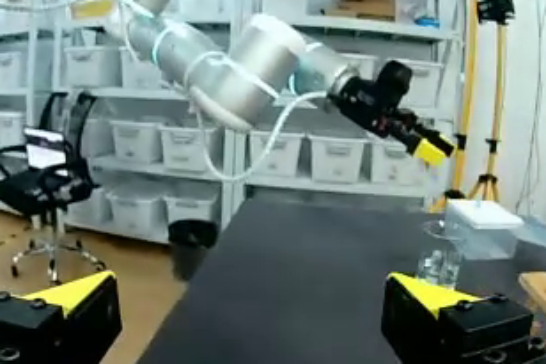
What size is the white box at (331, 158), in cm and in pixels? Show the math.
Actual size ≈ 24.4 cm
Endpoints: (313, 157), (360, 160)
Size in pixels = √((360 − 313)² + (160 − 157)²) = 47 px
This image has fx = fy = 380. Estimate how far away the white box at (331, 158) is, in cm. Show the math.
Distance = focal length × actual size / size in pixels = 380 × 24.4 / 47 = 197.3 cm
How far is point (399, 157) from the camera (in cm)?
182.6
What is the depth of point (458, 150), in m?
1.677
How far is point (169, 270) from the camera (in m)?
1.958
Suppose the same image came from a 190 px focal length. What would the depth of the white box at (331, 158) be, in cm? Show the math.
Distance = focal length × actual size / size in pixels = 190 × 24.4 / 47 = 98.6 cm
